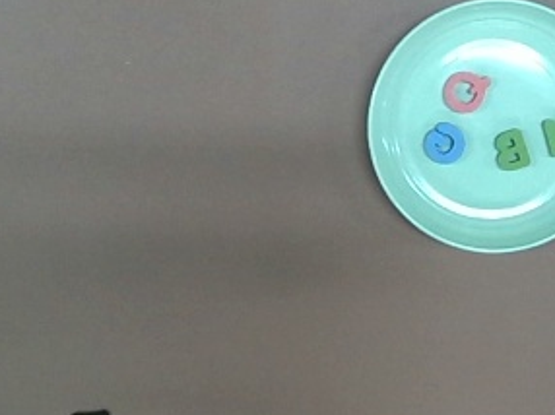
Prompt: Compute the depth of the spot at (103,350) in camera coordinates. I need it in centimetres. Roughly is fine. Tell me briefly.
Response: 68 centimetres from the camera.

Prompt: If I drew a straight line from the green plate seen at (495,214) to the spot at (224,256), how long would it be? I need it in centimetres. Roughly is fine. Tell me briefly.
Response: About 23 centimetres apart.

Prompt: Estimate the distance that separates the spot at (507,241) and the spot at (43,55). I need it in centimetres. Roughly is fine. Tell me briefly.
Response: Somewhere around 40 centimetres.

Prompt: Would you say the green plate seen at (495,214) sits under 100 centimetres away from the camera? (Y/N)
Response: Y

